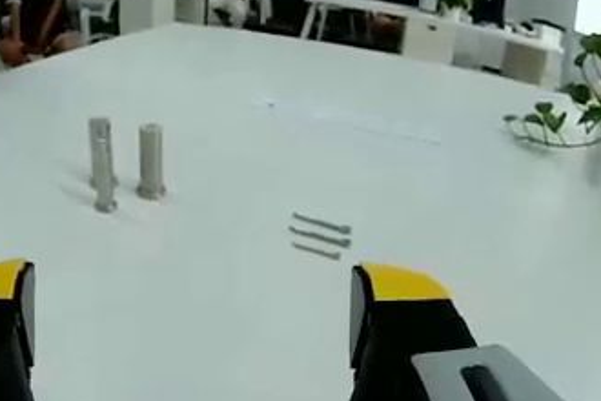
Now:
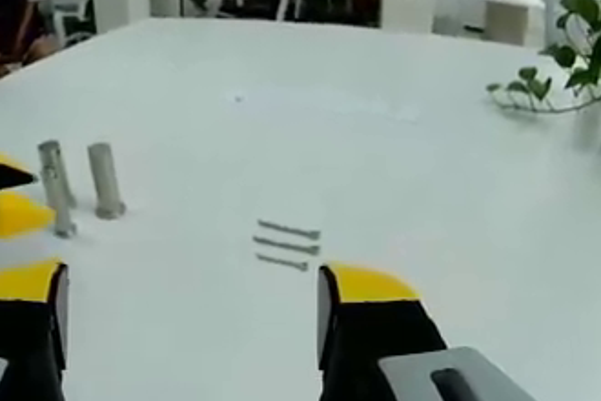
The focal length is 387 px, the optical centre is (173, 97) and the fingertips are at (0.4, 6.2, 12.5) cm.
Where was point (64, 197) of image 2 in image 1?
[109, 174]
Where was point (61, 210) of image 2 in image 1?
[105, 186]
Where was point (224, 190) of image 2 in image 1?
[260, 184]
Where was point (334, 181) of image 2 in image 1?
[362, 186]
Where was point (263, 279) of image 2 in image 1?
[298, 266]
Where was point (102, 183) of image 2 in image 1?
[148, 163]
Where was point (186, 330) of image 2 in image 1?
[227, 306]
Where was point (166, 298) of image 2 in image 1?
[207, 275]
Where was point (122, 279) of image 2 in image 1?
[164, 255]
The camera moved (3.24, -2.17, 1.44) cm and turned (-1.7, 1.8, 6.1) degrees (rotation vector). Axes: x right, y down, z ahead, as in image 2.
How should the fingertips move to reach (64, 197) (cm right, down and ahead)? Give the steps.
Same point in image 1: (109, 174)
Lens distortion: too large to triangulate
Depth by eye ≈ 32.4 cm
Right of the camera ≈ -9.6 cm
Down from the camera ≈ 8.9 cm
From the fingertips = (right, down, depth) - fingertips = (-9.6, 8.9, 32.4) - (0.4, 6.2, 12.5) = (-10.0, 2.7, 19.9) cm
Between the fingers? no
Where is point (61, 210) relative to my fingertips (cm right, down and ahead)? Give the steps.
Same point in image 1: (105, 186)
Lens distortion: too large to triangulate
Depth by eye ≈ 31.3 cm
Right of the camera ≈ -9.7 cm
Down from the camera ≈ 9.8 cm
From the fingertips = (right, down, depth) - fingertips = (-9.7, 9.8, 31.3) - (0.4, 6.2, 12.5) = (-10.1, 3.6, 18.8) cm
Between the fingers? no
